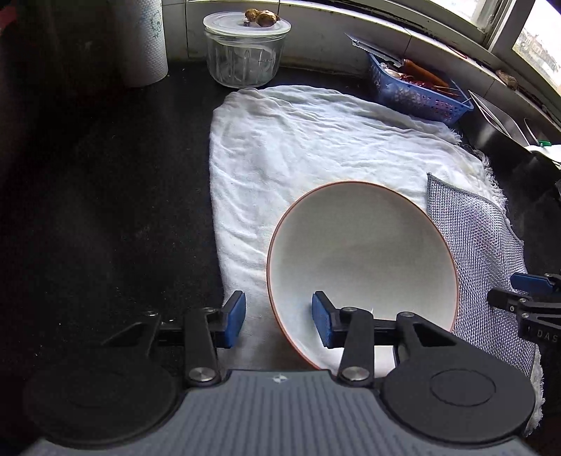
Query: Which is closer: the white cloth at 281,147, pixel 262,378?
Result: pixel 262,378
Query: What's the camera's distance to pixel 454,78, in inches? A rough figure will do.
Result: 12
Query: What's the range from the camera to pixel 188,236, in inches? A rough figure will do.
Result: 7
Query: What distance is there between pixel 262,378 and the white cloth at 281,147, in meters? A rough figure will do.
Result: 0.21
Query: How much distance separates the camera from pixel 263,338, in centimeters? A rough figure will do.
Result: 16
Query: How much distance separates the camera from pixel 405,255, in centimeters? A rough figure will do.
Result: 14
